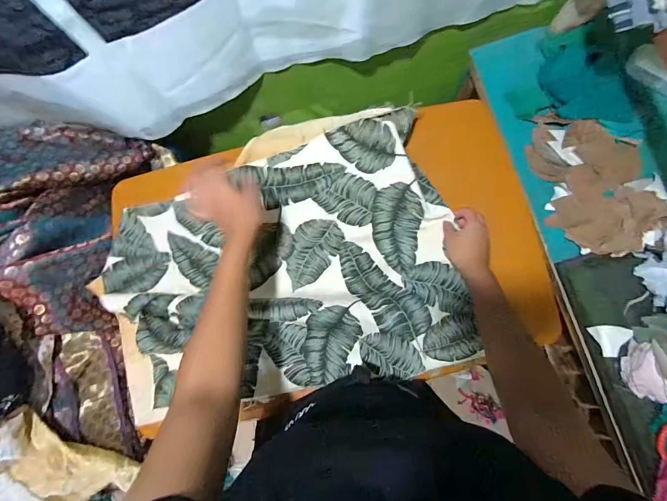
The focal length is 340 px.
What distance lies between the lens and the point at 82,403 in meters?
0.68

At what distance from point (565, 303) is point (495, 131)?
0.38 m

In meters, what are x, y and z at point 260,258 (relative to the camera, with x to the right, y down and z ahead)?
(-0.127, 0.014, 0.590)

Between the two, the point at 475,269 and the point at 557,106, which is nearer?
the point at 475,269

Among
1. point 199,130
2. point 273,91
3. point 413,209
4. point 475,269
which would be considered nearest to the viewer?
point 475,269

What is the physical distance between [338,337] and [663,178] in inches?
30.32

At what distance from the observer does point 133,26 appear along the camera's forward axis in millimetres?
517

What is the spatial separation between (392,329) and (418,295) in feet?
0.25

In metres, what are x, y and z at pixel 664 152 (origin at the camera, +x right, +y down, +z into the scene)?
(0.713, -0.210, 0.728)

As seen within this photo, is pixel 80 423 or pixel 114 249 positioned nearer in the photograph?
pixel 114 249

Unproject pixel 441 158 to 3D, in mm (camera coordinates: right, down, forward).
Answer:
(241, -203, 750)

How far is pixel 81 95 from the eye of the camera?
1.997ft

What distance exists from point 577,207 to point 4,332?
1.08 m

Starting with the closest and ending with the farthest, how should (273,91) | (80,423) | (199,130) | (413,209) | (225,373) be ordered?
(225,373)
(413,209)
(80,423)
(273,91)
(199,130)

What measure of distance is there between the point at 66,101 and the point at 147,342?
474 mm

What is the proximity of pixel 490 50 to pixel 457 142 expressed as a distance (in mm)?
246

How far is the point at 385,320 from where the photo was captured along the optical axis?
535 millimetres

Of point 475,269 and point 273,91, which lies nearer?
point 475,269

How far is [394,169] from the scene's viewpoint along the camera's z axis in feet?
1.93

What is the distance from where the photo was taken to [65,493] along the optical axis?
27.46 inches

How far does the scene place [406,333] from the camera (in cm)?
55.2

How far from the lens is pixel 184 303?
0.56m

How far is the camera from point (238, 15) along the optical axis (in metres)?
0.62
